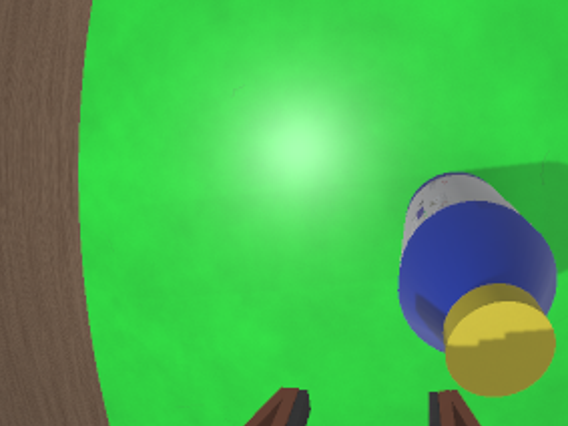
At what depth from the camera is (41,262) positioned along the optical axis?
160.0 cm

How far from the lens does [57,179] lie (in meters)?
1.491

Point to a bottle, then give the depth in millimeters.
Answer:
(466,260), 129 millimeters

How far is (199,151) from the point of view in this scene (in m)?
0.288

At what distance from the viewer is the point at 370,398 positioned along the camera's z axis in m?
0.291

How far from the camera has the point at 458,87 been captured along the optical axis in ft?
0.765

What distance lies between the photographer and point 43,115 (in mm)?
1463

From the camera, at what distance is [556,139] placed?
222 millimetres
